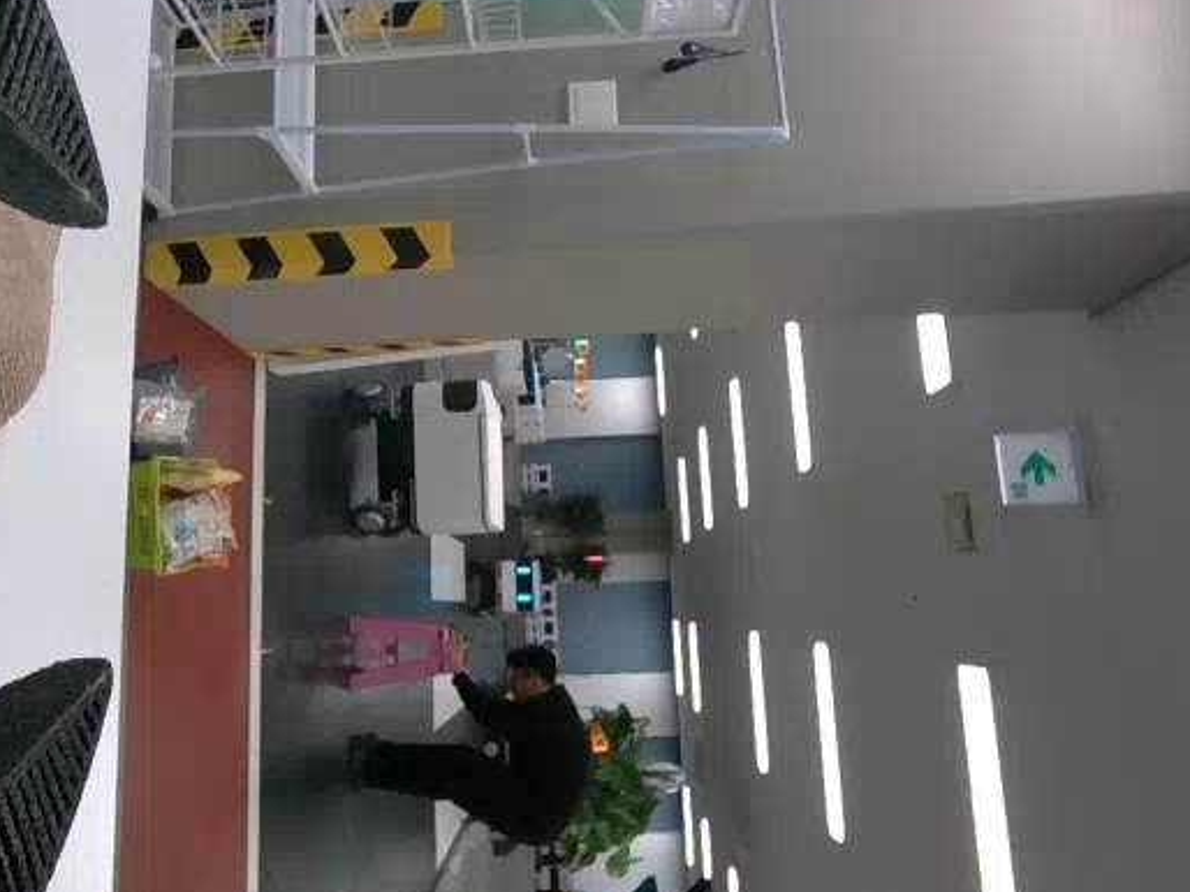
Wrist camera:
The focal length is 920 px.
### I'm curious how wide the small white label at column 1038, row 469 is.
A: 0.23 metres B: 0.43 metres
A: 0.23 metres

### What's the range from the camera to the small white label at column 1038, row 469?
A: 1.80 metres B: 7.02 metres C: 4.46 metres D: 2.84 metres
D: 2.84 metres

